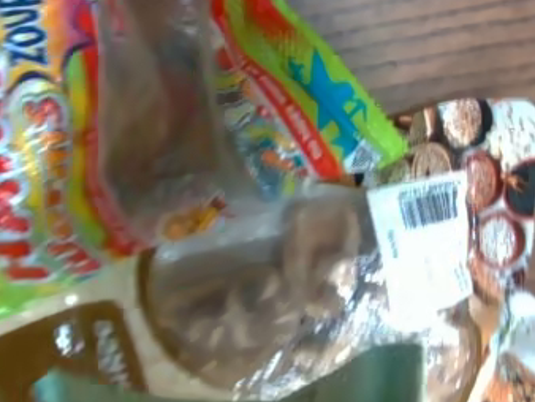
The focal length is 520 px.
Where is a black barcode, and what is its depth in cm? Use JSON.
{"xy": [429, 208], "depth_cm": 18.9}
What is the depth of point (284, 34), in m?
0.169
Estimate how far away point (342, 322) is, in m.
0.199
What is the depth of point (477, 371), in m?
0.207
